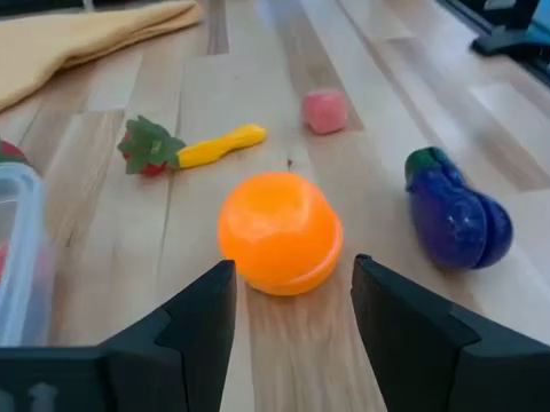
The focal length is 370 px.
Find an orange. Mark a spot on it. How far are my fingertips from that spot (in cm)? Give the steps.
Where the fingertips would meet: pixel (291, 275), depth ≈ 11.0 cm
Orange: pixel (280, 227), depth ≈ 14.4 cm
Ahead = object depth - fingertip depth = 14.4 - 11.0 = 3.4 cm
Right of the fingertips ≈ -0.1 cm
Down from the fingertips ≈ -1.2 cm
Straight-line distance = √(ahead² + right² + down²) = √(3.4² + (-0.1)² + (-1.2)²) = 3.6 cm
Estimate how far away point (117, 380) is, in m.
0.04
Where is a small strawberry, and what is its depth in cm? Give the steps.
Pixel: (150, 148)
Edge pixels: (122, 139), (178, 161)
Size in pixels = √((178 - 122)² + (161 - 139)²) = 60 px
Actual size ≈ 3.5 cm
Depth = focal length · actual size / size in pixels = 370 · 3.5 / 60 = 21.6 cm
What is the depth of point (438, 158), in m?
0.18
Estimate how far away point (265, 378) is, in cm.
14.7
